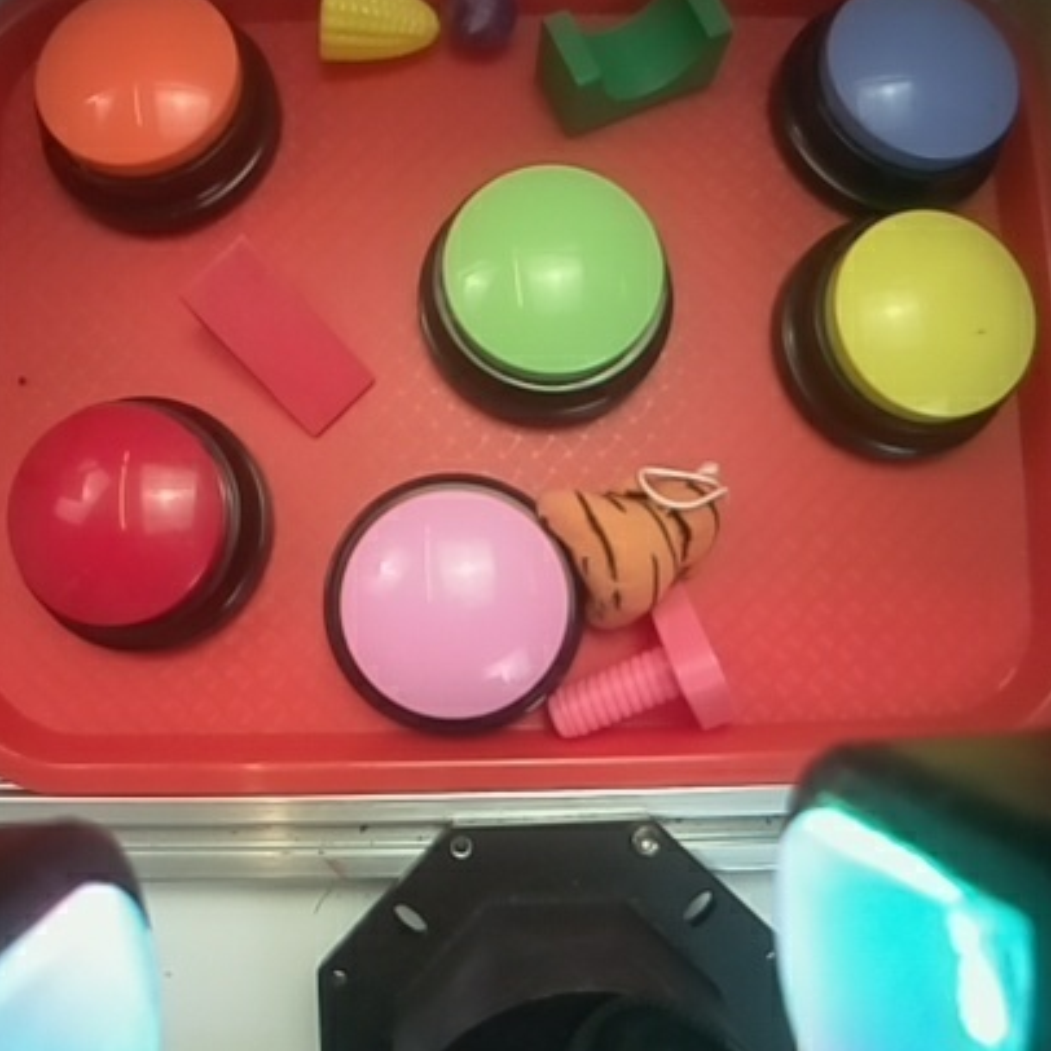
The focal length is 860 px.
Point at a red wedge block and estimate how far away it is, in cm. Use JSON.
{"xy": [275, 332], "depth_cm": 28.5}
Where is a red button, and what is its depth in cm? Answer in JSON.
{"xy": [128, 513], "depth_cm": 26.1}
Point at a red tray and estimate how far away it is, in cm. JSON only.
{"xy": [940, 640], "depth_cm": 29.1}
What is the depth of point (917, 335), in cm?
26.7
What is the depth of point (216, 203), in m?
0.29
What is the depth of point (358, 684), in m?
0.27
